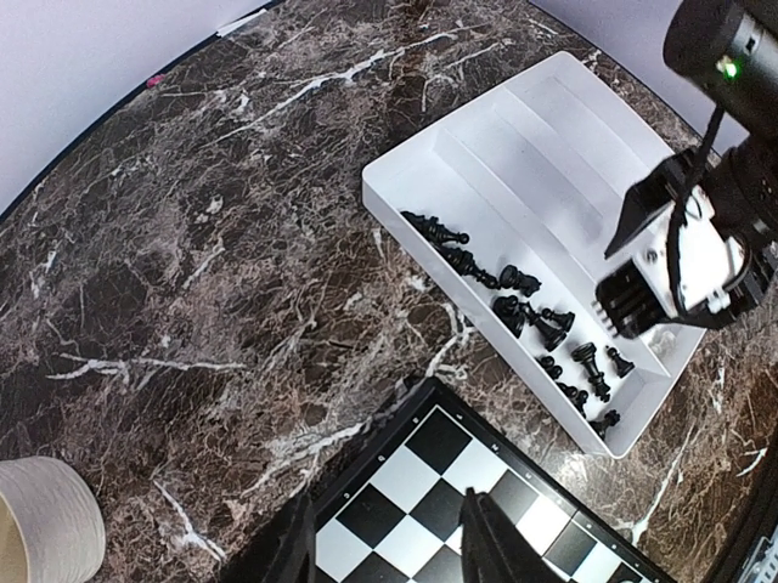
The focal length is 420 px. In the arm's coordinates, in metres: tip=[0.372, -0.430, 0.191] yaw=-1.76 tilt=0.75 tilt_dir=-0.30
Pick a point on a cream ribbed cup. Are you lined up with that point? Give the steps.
Cream ribbed cup: at (52, 528)
Spot straight below the gripper: (361, 464)
Error right in the image ~ -0.191 m
Error up in the image ~ -0.056 m
Image right, in the arm's axes = (cos(yaw), sin(yaw)) = (cos(-1.76), sin(-1.76)) = (-0.188, -0.982)
Image up, in the arm's axes = (-sin(yaw), cos(yaw)) = (0.982, -0.188)
Move = error right * image right + error up * image up = -0.191 * (-0.188, -0.982) + (-0.056) * (0.982, -0.188) = (-0.019, 0.198) m
New position = tip + move = (0.372, -0.430) + (-0.019, 0.198) = (0.353, -0.232) m
Length of the move = sqrt((-0.019)**2 + 0.198**2) = 0.199 m
Lined up (within 0.02 m)? 0.199 >= 0.02, so no
